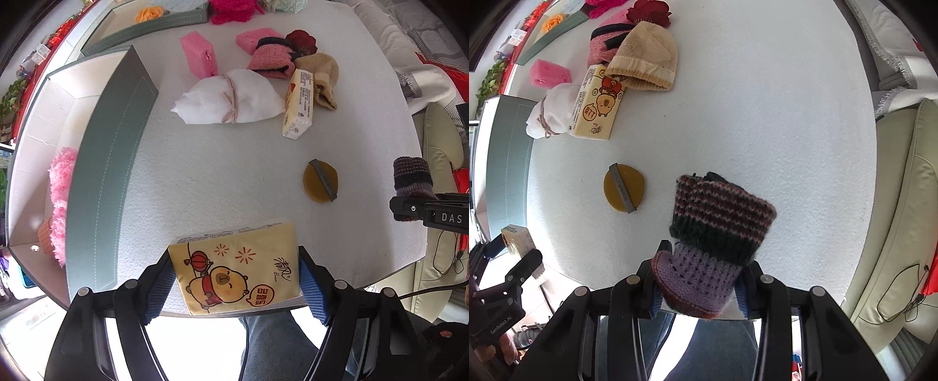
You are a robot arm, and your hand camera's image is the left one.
### Can you tell how far the white table located at 219,175 is from the camera?
Around 0.242 meters

### From this vantage point, how far off is the yellow round puff located at 317,182?
Around 0.238 meters

### Can you tell me whether point 117,255 or the yellow tissue pack located at 238,266 is closer to the camera?
The yellow tissue pack located at 238,266

### How far is point 289,129 from where the picture was taken?
Around 0.219 meters

### Tell me the distance from the camera to point 159,102.
Around 0.238 meters

### What's the range from the camera to point 137,206?
Around 0.236 meters

### distance from camera to point 249,298?
Around 0.096 meters

### Along the viewing direction, how far away is point 182,274?
Around 0.096 meters

